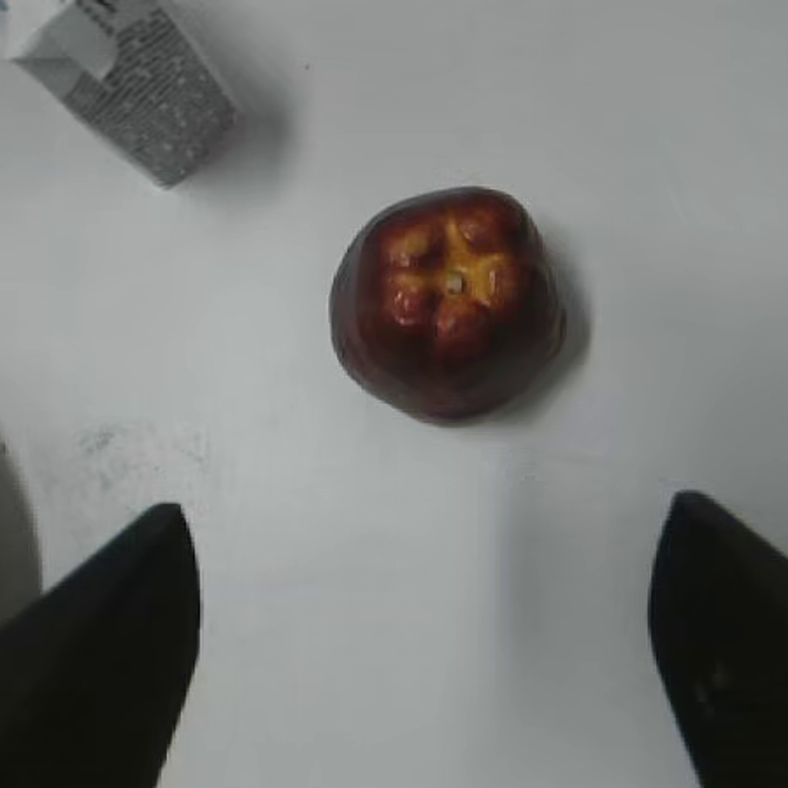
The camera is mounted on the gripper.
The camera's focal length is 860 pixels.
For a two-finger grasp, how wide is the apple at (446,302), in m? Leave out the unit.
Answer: 0.060
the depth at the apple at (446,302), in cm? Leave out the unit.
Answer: 19.8
